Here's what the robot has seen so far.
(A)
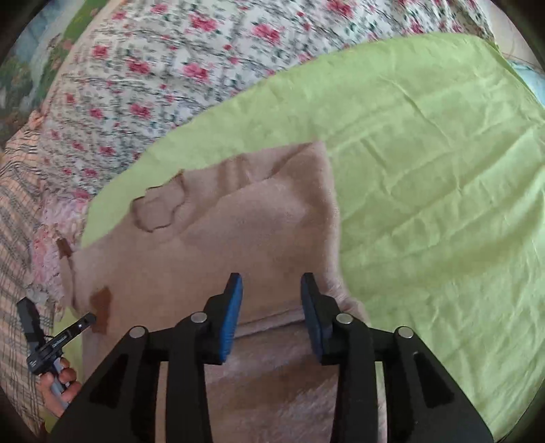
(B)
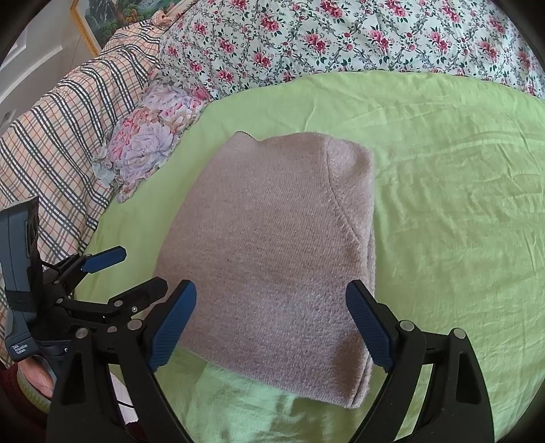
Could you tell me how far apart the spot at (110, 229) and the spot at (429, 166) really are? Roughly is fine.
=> About 26 inches apart.
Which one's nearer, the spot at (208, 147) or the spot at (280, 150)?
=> The spot at (280, 150), by the look of it.
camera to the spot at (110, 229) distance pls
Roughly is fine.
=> Its depth is about 17 inches.
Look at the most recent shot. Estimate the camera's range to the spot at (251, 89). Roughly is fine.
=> Estimated at 19 inches.
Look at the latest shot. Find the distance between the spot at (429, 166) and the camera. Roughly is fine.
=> 8 inches, roughly.
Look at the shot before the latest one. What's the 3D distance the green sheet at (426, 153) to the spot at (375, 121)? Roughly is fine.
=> My estimate is 3 inches.
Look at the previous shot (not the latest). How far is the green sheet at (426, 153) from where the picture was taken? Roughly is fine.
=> Approximately 6 inches.
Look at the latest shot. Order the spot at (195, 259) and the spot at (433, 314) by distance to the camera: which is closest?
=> The spot at (433, 314) is in front.
